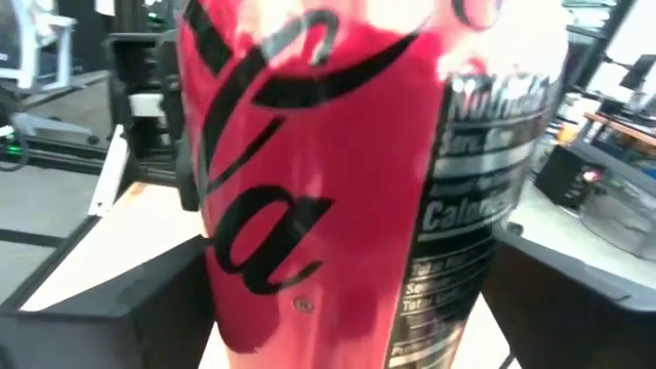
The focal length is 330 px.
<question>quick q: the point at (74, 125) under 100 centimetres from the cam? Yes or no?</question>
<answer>no</answer>
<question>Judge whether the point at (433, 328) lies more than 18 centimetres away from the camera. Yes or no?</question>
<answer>no</answer>
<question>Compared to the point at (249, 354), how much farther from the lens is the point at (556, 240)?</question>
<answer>Roughly 244.4 centimetres.</answer>
